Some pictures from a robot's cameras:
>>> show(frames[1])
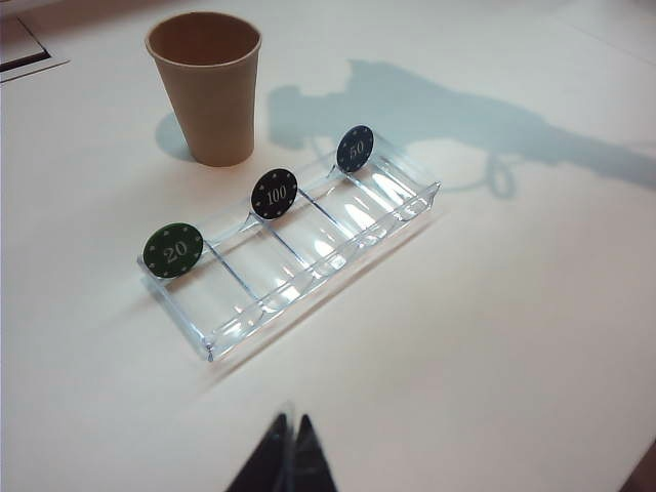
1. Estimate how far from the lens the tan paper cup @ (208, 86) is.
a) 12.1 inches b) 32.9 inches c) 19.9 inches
a) 12.1 inches
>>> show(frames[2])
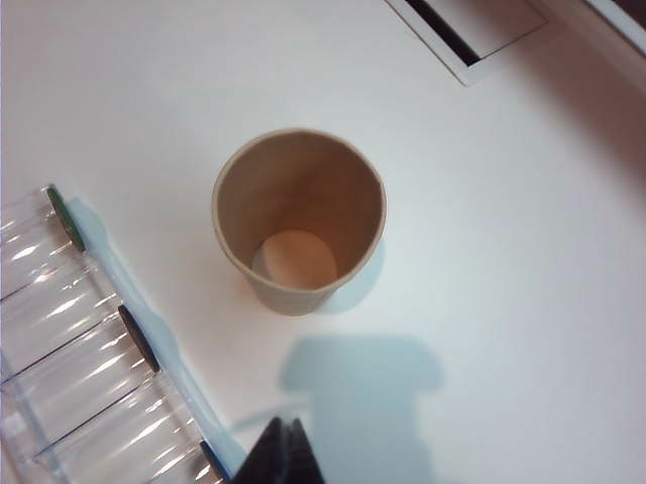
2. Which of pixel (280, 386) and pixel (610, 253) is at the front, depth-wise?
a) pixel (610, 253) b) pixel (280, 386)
b) pixel (280, 386)
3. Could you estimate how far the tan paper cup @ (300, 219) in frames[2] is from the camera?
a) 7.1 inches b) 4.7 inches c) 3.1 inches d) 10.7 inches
d) 10.7 inches
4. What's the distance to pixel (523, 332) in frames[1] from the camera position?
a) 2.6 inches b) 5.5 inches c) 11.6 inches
c) 11.6 inches
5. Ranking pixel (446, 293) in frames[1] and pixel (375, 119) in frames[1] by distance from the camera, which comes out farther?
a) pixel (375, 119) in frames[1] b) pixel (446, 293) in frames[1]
a) pixel (375, 119) in frames[1]
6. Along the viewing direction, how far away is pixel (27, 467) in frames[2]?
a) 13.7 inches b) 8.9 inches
b) 8.9 inches
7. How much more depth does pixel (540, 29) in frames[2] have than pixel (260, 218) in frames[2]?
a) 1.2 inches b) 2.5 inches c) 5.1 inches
c) 5.1 inches
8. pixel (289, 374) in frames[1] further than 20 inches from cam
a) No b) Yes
a) No
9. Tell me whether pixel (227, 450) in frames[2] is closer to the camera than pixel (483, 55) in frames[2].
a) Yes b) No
a) Yes
